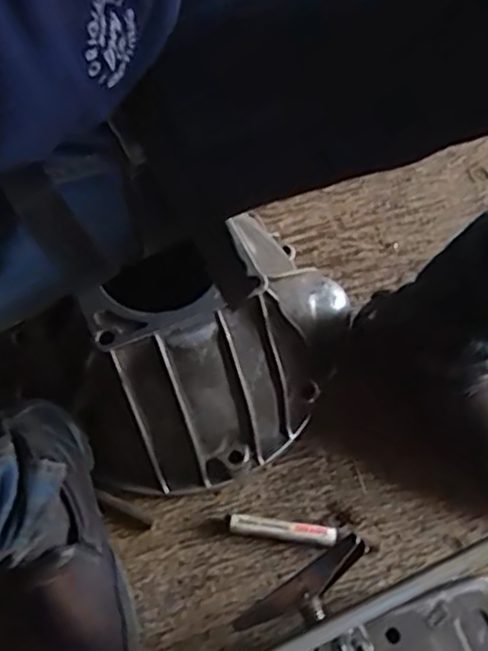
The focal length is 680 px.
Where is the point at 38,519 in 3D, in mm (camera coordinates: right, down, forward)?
(-147, 139, 485)

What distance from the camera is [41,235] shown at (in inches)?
13.35

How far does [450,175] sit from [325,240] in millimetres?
192

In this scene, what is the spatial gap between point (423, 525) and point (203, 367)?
26.6 centimetres

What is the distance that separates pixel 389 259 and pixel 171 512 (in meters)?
0.380

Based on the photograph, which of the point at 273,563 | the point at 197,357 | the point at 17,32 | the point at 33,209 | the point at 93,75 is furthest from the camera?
the point at 273,563

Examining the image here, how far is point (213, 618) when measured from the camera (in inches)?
23.72

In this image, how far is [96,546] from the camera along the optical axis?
0.532m

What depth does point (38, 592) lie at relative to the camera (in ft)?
1.776

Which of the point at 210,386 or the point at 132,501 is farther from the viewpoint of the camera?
the point at 132,501

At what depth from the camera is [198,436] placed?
0.600 m

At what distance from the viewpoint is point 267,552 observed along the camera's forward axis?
62.9 cm

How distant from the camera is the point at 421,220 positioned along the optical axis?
0.818m

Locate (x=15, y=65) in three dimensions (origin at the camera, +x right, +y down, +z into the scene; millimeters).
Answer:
(-77, -88, 233)

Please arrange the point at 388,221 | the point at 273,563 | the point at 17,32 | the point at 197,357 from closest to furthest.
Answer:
the point at 17,32 → the point at 197,357 → the point at 273,563 → the point at 388,221

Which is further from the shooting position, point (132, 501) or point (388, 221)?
point (388, 221)

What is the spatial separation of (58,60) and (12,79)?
0.081 feet

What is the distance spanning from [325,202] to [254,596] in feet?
1.524

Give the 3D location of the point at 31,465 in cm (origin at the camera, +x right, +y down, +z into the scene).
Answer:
(-15.2, 10.0, 48.4)

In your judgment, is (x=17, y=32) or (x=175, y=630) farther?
(x=175, y=630)

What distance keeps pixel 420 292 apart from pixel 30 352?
38.7cm

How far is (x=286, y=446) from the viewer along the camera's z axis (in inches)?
26.60

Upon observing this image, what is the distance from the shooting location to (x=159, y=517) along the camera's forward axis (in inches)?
25.23
